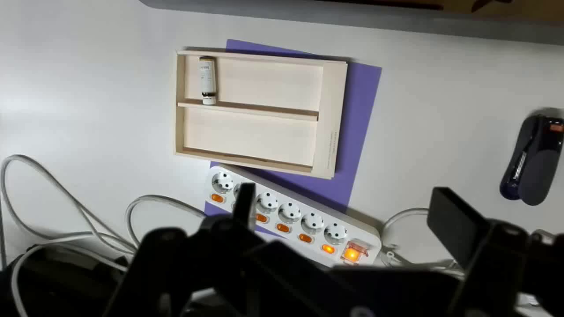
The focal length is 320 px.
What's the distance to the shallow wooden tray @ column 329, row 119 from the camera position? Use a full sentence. In this image, the depth of the shallow wooden tray @ column 329, row 119 is roughly 52.3 cm.
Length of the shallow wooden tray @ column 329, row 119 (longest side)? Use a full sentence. Lengthwise, the shallow wooden tray @ column 329, row 119 comes in at around 28.7 cm.
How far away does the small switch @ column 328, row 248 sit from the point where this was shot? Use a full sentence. The small switch @ column 328, row 248 lies at roughly 54.5 cm from the camera.
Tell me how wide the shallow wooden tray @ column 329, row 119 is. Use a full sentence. The real width of the shallow wooden tray @ column 329, row 119 is roughly 18.8 cm.
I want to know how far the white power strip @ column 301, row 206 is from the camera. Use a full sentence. The camera is separated from the white power strip @ column 301, row 206 by 53.5 cm.
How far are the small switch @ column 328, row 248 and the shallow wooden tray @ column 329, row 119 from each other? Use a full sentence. Measured in 3D, the distance from the small switch @ column 328, row 248 to the shallow wooden tray @ column 329, row 119 is 21.7 cm.
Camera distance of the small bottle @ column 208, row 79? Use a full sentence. The camera depth at the small bottle @ column 208, row 79 is 53.7 cm.
